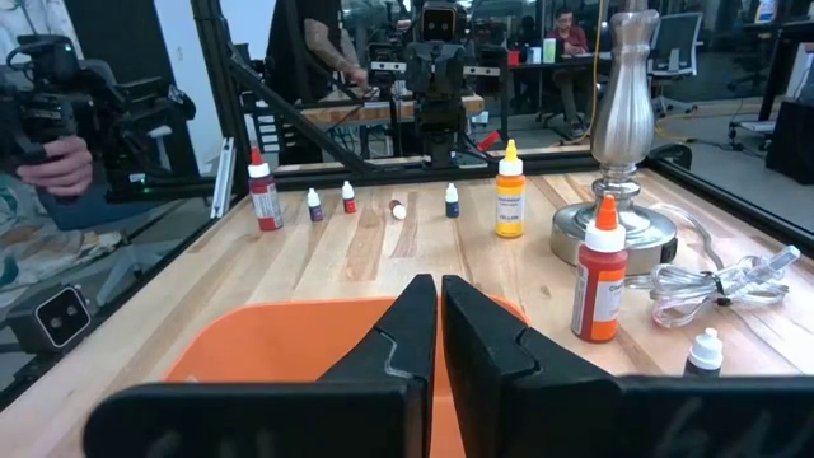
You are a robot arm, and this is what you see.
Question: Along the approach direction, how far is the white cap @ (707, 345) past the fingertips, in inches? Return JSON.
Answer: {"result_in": 5.0}

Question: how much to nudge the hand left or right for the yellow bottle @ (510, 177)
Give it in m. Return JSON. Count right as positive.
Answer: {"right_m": 0.114}

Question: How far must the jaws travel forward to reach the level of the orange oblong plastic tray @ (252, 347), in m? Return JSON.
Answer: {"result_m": 0.136}

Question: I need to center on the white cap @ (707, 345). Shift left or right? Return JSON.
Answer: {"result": "right"}

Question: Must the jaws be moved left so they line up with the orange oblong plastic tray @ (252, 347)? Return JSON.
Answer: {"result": true}

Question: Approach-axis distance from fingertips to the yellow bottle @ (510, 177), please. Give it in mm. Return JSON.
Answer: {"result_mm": 385}

